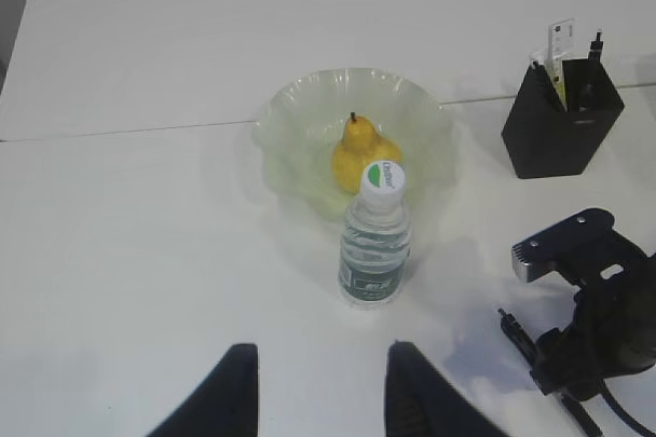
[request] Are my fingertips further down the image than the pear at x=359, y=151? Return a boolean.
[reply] True.
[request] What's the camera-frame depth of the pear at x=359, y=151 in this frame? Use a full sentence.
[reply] The distance between the lens and the pear at x=359, y=151 is 0.537 m.
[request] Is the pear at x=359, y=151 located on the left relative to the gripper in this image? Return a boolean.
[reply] false
